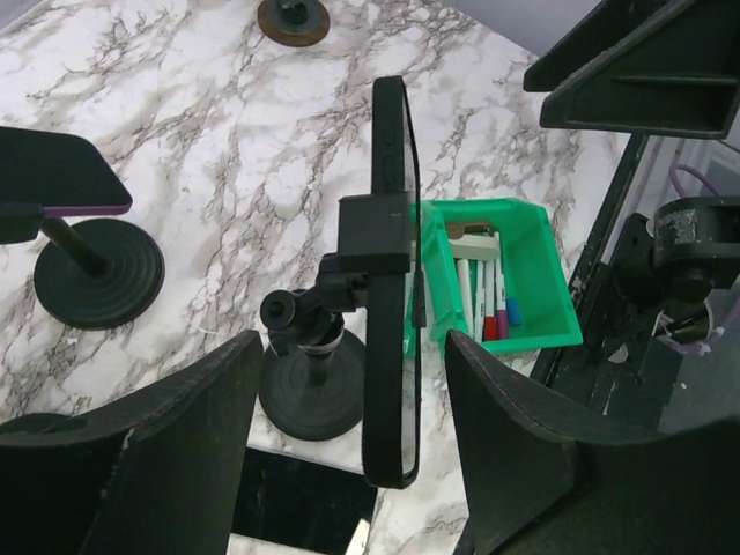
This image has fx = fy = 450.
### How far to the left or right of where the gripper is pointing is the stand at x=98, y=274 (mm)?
251 mm to the left.

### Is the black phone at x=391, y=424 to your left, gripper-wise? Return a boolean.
False

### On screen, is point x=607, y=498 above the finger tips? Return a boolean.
False.

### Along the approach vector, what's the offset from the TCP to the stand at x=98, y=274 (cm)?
Approx. 19.6 cm.

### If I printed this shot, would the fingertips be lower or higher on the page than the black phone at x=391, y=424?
Higher.

